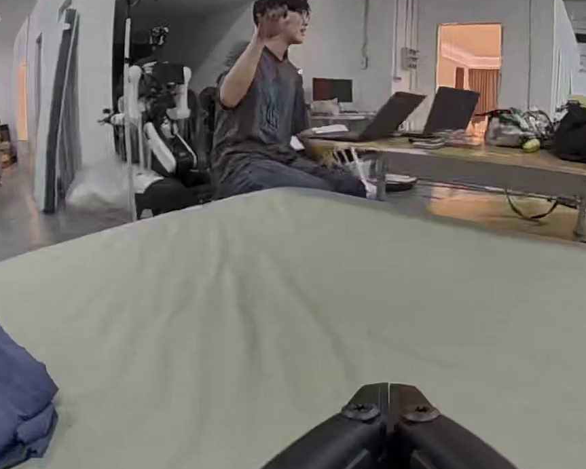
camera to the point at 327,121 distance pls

Approximately 14.4ft.

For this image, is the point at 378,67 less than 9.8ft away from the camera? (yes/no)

no

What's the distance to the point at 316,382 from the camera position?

The depth is 1.3ft.

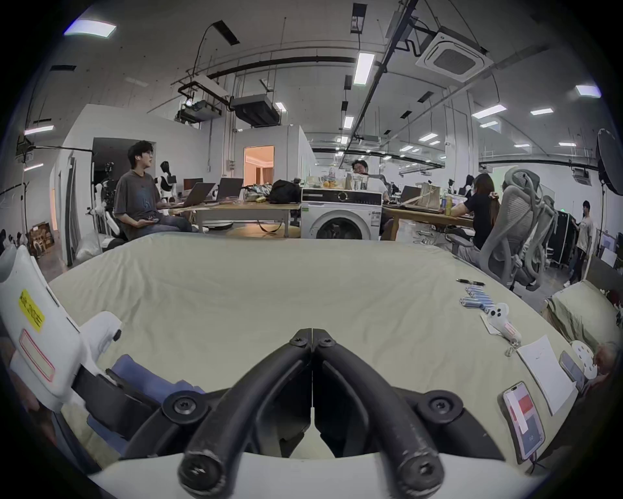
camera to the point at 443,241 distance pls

Approximately 11.4ft.

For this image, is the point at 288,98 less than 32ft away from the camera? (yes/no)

yes

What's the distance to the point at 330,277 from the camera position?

The depth is 1.8ft.

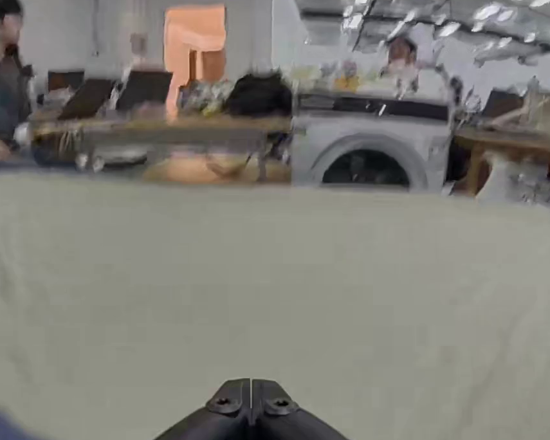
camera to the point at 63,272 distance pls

Approximately 1.6ft.

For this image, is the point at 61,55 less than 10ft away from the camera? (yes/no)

no

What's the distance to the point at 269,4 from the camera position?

The depth is 18.0ft.

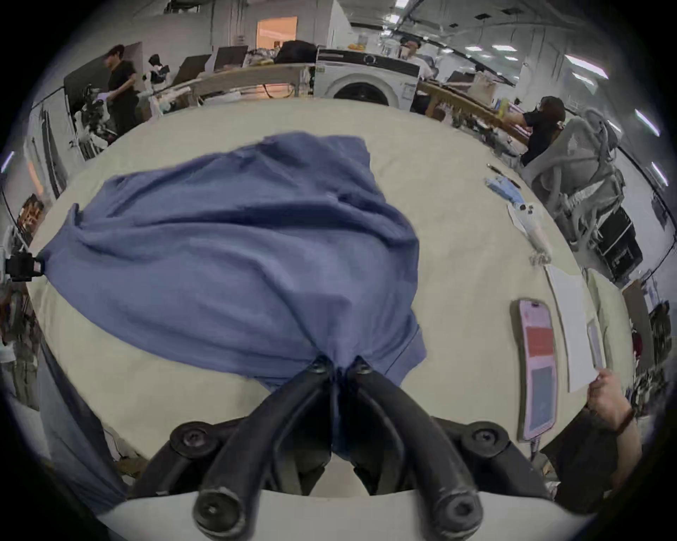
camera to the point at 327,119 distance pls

Approximately 1.4ft.

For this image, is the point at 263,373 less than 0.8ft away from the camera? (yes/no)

yes

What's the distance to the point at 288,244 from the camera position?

The depth is 0.5ft.

